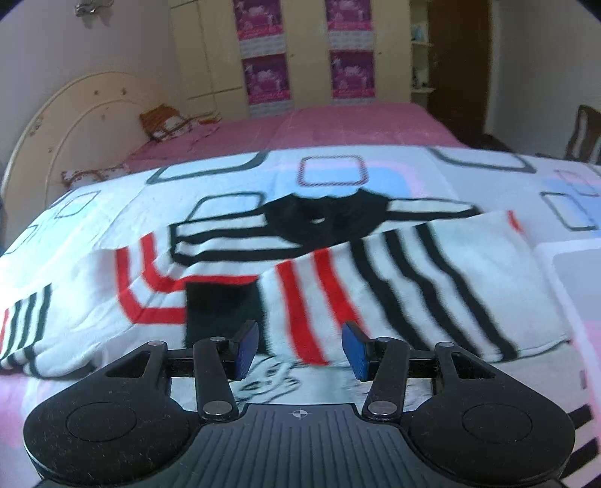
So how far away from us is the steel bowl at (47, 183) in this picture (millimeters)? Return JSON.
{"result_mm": null}

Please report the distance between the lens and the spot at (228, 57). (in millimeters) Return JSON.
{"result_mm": 1853}

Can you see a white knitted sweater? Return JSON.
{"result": true}

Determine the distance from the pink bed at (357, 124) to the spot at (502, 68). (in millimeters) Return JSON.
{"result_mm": 2348}

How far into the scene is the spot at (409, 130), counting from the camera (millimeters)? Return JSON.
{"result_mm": 1257}

